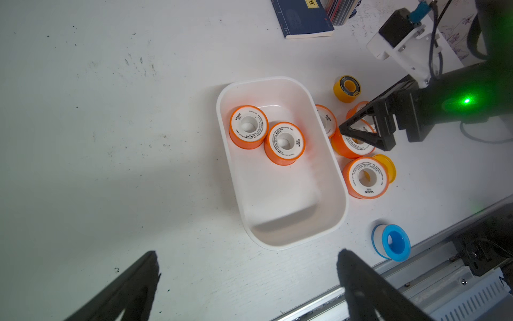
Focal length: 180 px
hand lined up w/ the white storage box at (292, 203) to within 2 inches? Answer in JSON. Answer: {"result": false}
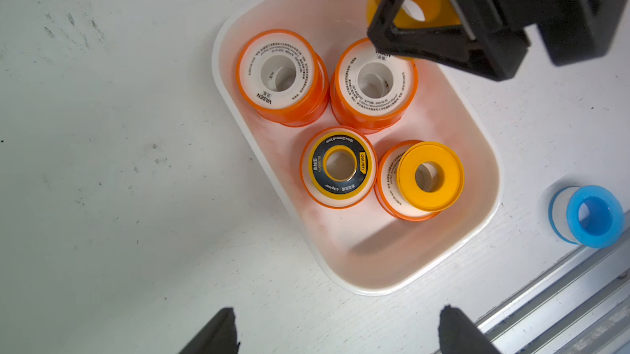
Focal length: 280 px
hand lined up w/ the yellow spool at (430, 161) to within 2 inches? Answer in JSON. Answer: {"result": false}
